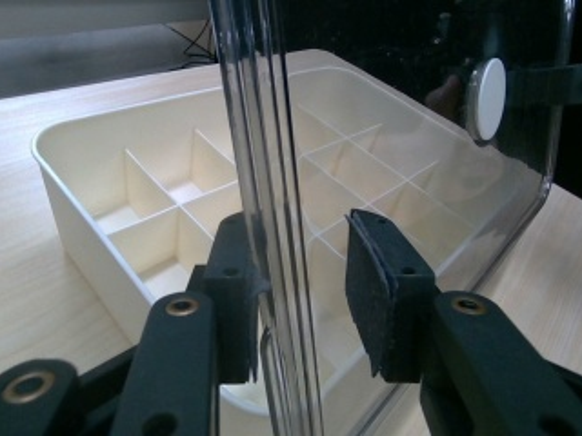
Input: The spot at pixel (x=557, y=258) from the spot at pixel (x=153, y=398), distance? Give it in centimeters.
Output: 43.8 cm
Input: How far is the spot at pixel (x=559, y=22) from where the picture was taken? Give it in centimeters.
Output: 28.0 cm
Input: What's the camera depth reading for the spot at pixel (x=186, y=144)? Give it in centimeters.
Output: 29.4 cm
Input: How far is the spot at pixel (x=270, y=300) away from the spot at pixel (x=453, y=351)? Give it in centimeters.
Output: 3.5 cm
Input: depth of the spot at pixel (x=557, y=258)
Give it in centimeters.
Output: 39.3 cm
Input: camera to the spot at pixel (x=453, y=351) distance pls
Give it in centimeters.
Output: 6.4 cm
